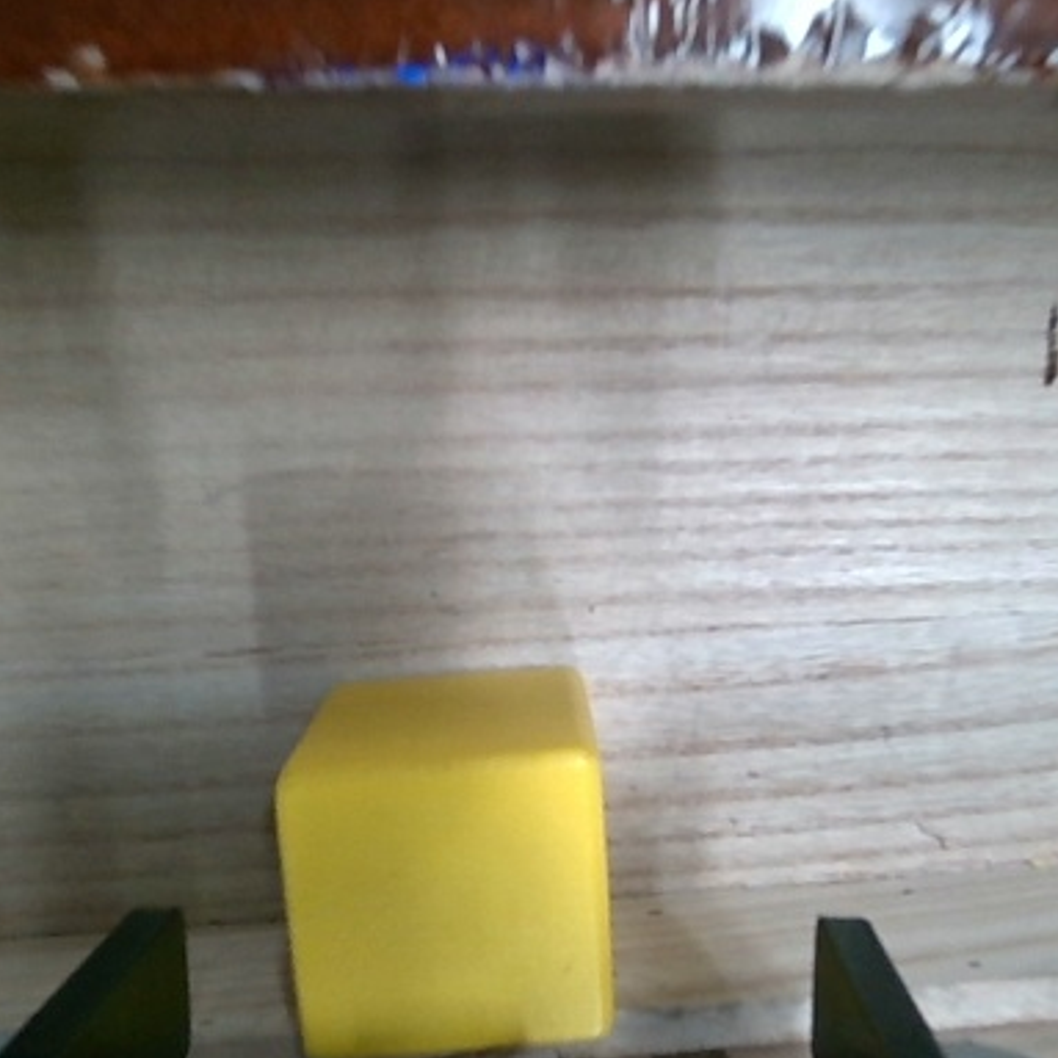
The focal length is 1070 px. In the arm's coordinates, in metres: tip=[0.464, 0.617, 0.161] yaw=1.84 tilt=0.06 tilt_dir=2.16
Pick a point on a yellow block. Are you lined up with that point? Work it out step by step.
Yellow block: at (446, 860)
Where the gripper would land: (511, 943)
Offset right in the image ≈ -0.009 m
Offset up in the image ≈ 0.015 m
Image right, in the arm's axes = (cos(yaw), sin(yaw)) = (cos(1.84), sin(1.84)) = (-0.266, 0.964)
Image up, in the arm's axes = (-sin(yaw), cos(yaw)) = (-0.964, -0.266)
Move = offset right * image right + offset up * image up = -0.009 * (-0.266, 0.964) + 0.015 * (-0.964, -0.266) = (-0.012, -0.013) m
New position = tip + move = (0.464, 0.617) + (-0.012, -0.013) = (0.452, 0.604) m
Length of the move = sqrt((-0.012)^2 + (-0.013)^2) = 0.018 m
Lined up (within 0.02 m)? 0.018 < 0.02, so yes
